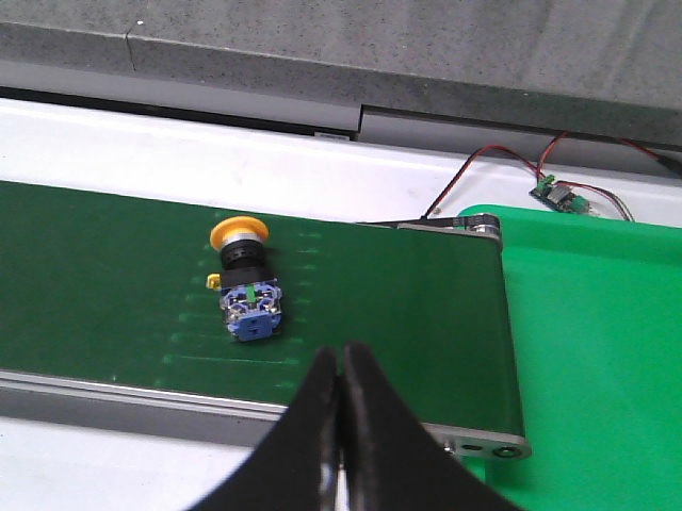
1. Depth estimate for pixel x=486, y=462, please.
327 millimetres
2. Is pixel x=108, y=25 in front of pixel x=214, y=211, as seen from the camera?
nope
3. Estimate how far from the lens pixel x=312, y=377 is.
95 millimetres
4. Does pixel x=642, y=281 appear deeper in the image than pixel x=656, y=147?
nope
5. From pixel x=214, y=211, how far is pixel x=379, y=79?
211 millimetres
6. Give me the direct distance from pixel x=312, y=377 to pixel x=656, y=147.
569 millimetres
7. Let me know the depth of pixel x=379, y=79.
493 millimetres
